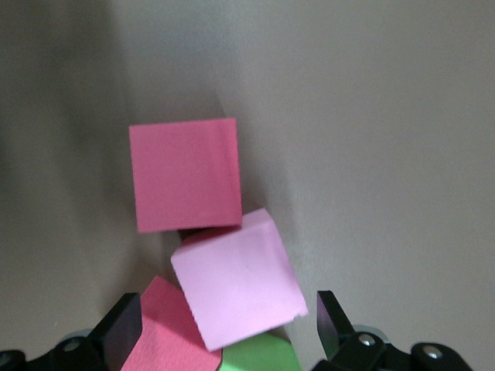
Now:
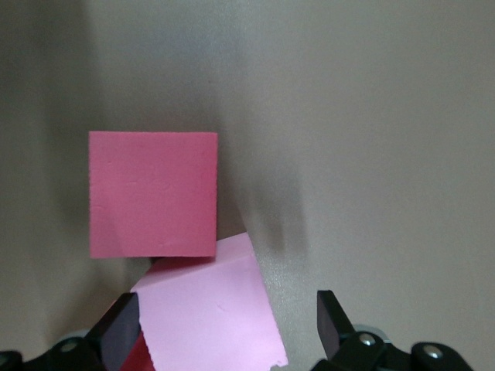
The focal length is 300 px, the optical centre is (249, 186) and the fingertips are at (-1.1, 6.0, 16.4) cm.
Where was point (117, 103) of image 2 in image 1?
[144, 103]
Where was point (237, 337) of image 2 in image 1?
[263, 292]
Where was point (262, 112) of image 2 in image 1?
[271, 100]
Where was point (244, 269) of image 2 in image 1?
[266, 233]
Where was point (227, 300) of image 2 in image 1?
[252, 261]
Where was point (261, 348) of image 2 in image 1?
[284, 301]
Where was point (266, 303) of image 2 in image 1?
[288, 261]
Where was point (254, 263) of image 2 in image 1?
[274, 228]
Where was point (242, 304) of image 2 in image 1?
[266, 264]
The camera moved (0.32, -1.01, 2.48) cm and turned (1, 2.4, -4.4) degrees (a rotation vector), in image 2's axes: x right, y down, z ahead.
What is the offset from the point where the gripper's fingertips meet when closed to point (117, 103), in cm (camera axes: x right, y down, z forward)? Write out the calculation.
In image 1: (144, 103)
Lens distortion: small
Corrected for the turn = (144, 103) rotated by (-1, -2.4, 4.4) degrees = (137, 99)
Shift in x = 137 − 117 = 20 px
Pixels from centre = 137 − 249 = -112 px
Depth = (focal length × move right − pixels from centre × move ahead) ÷ shift = (300 × 0.32 − (-112) × 2.48) ÷ 20 = (96 − (-277.76)) ÷ 20 = 373.76 ÷ 20 = 18.7 cm
Right of the camera = (x − centre x) × depth ÷ focal length = (117 − 249) × 18.7 ÷ 300 = -8.2 cm
Down from the camera = (y − centre y) × depth ÷ focal length = (103 − 186) × 18.7 ÷ 300 = -5.2 cm
Offset = (right, down, depth) − fingertips = (-8.2, -5.2, 18.7) − (-1.1, 6.0, 16.4) = (-7.1, -11.2, 2.3) cm
Would closing now pinch that exact spot? no
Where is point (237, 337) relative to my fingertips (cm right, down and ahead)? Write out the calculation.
In image 1: (263, 292)
Lens distortion: small
Corrected for the turn = (263, 292) rotated by (-1, -2.4, 4.4) degrees = (242, 298)
Shift in y = 298 − 337 = -39 px
Pixels from centre = 298 − 186 = 112 px
Depth = (focal length × move down − pixels from centre × move ahead) ÷ shift = (300 × (-1.01) − 112 × 2.48) ÷ (-39) = (-303 − 277.76) ÷ (-39) = -580.76 ÷ (-39) = 14.9 cm
Right of the camera = (x − centre x) × depth ÷ focal length = (237 − 249) × 14.9 ÷ 300 = -0.6 cm
Down from the camera = (y − centre y) × depth ÷ focal length = (337 − 186) × 14.9 ÷ 300 = 7.5 cm
Offset = (right, down, depth) − fingertips = (-0.6, 7.5, 14.9) − (-1.1, 6.0, 16.4) = (0.5, 1.5, -1.5) cm
Would closing now pinch that exact spot? maybe
